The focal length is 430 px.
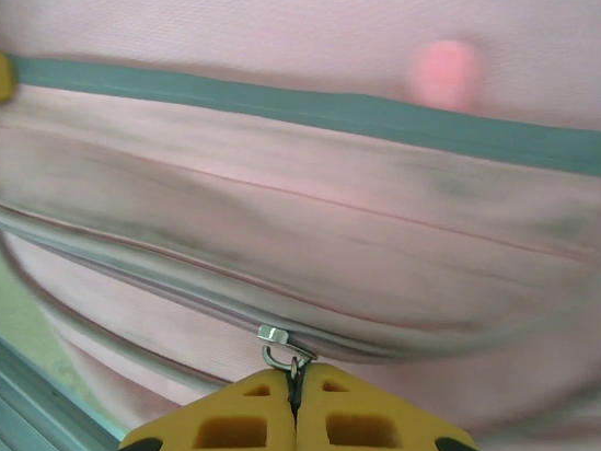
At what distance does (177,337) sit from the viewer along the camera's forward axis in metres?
0.14

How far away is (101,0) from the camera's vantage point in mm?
161

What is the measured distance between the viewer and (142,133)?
0.495 ft

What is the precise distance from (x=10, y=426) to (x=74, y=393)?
0.08 metres

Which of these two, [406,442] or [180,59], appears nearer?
[406,442]

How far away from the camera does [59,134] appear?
15.9 centimetres

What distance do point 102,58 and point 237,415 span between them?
14.3cm

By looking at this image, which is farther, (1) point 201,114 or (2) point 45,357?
(2) point 45,357

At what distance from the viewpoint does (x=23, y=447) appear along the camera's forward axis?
0.31 metres

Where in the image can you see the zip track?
(136,281)

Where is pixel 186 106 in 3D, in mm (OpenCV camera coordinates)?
(-39, -40, 147)

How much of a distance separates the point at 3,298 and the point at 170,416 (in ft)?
1.07

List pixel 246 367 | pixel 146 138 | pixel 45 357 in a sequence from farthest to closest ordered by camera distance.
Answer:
pixel 45 357
pixel 146 138
pixel 246 367

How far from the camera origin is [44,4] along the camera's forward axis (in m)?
0.17

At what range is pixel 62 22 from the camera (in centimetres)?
16.5

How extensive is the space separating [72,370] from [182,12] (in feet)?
0.83

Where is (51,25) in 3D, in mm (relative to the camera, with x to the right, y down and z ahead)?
(-97, -78, 167)

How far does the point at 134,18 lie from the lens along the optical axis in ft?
0.52
